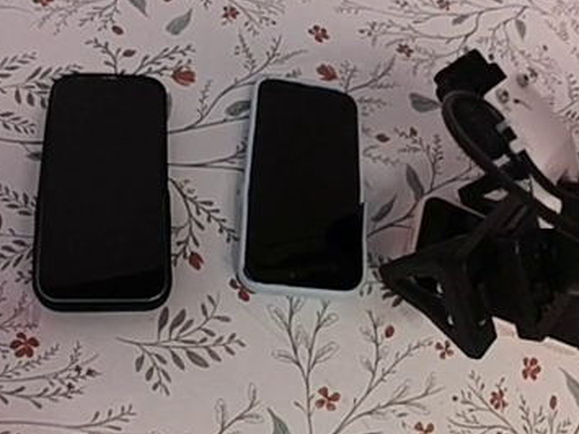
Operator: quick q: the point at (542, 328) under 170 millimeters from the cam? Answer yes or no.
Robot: No
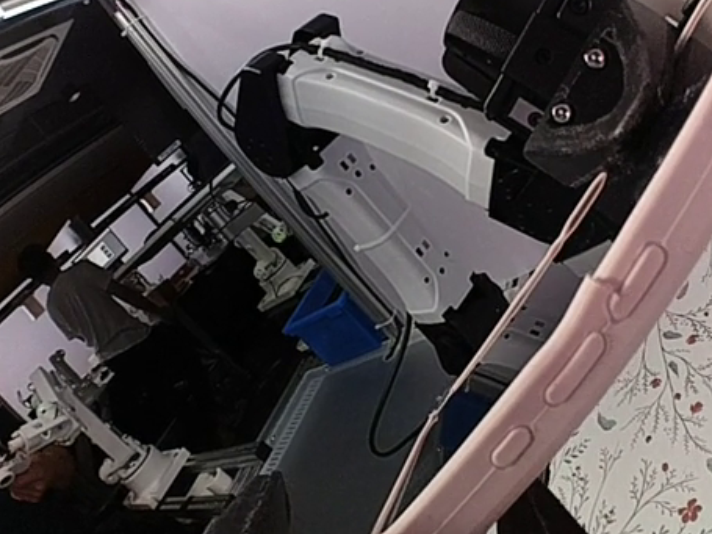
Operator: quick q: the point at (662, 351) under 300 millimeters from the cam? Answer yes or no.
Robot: No
